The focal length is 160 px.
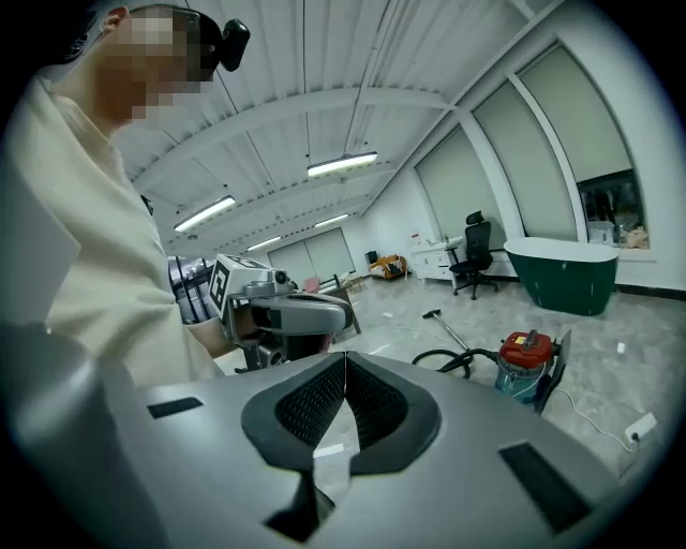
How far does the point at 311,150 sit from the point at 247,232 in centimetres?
325.2

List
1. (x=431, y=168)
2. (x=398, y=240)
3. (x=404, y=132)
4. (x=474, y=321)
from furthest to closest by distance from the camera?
(x=398, y=240) → (x=431, y=168) → (x=404, y=132) → (x=474, y=321)

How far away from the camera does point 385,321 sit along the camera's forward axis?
7.905 feet

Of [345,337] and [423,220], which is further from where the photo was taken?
[423,220]

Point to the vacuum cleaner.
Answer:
(525,359)

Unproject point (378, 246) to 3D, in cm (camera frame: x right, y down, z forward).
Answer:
(127.3, -103.0, 574.3)

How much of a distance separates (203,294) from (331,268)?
4325mm

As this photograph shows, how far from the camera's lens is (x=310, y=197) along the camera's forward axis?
387.9 centimetres

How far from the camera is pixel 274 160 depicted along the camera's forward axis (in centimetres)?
205.1

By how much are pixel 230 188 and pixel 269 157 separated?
88.4 cm

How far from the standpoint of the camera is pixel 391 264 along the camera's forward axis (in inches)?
185.33

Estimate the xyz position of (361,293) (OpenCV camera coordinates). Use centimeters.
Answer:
(52.5, 54.4, 466.6)

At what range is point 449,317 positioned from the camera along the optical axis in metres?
1.782

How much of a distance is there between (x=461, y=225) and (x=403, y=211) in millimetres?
1679

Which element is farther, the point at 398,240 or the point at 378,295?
the point at 398,240

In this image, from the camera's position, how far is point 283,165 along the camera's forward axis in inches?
88.71

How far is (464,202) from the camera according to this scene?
92.47 inches

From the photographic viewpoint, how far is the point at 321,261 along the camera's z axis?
5525 millimetres
